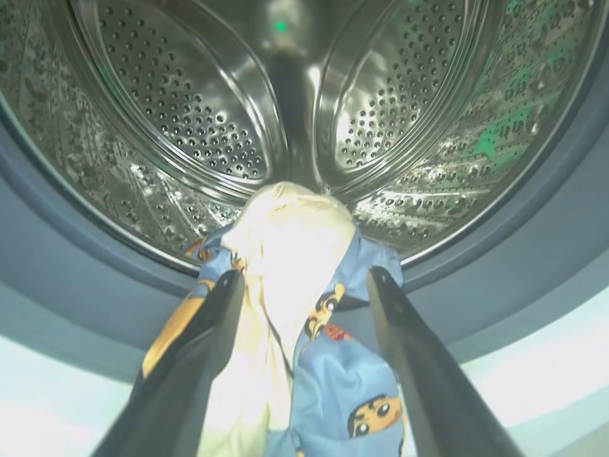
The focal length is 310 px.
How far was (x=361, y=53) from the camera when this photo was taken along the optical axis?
355 millimetres

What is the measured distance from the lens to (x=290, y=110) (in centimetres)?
37.9

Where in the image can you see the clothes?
(288, 229)

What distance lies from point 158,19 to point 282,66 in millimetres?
134

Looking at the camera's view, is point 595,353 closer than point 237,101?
Yes

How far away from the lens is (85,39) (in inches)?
10.01

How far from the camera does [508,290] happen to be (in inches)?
6.35

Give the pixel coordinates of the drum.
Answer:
[194,126]

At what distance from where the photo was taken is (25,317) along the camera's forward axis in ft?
0.38

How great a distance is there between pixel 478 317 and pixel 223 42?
0.35m

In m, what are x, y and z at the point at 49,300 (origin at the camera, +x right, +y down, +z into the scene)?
(-0.106, 0.030, 0.128)

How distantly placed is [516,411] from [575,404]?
34mm

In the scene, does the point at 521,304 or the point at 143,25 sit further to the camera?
the point at 143,25

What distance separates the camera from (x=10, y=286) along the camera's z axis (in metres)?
0.12

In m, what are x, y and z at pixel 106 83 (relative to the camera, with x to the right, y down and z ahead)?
(-0.180, -0.132, 0.276)

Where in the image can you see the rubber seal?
(34, 254)

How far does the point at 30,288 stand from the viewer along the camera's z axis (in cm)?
12.4

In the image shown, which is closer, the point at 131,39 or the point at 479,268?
the point at 479,268

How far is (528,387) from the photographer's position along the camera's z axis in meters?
0.17

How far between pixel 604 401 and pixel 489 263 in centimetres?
10.3
